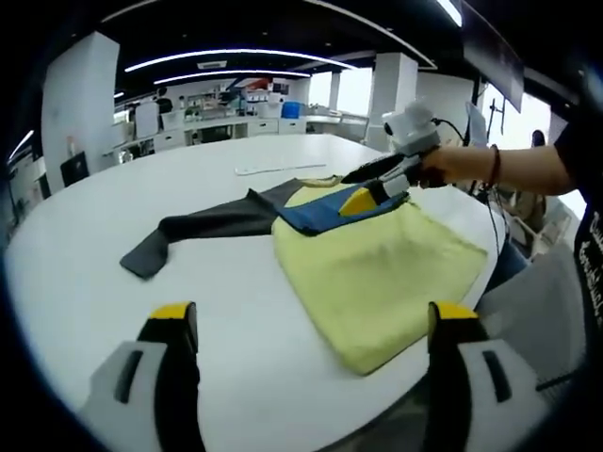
point (245, 126) depth from viewpoint:
2.212 metres
camera distance point (307, 164) minus point (212, 173):
0.105 metres
farther one between point (225, 247) and point (342, 163):
point (342, 163)
